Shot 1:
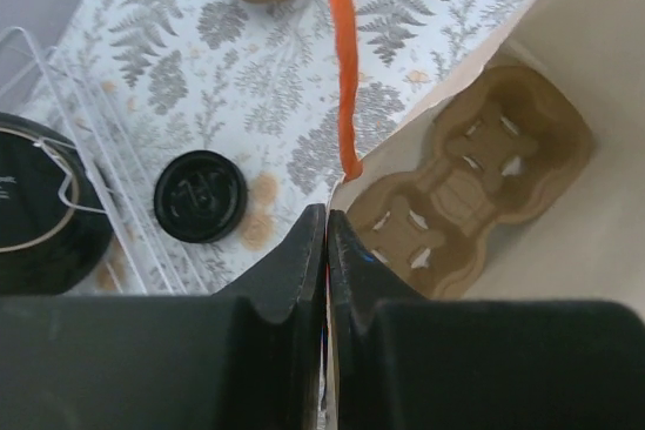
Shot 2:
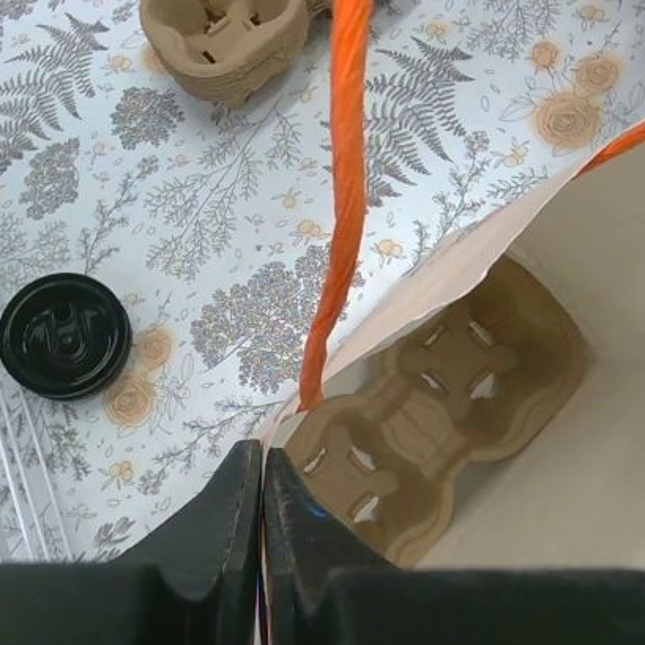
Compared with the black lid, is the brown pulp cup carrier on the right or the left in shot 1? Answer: right
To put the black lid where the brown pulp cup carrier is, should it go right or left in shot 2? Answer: right
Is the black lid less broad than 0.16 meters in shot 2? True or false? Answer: true
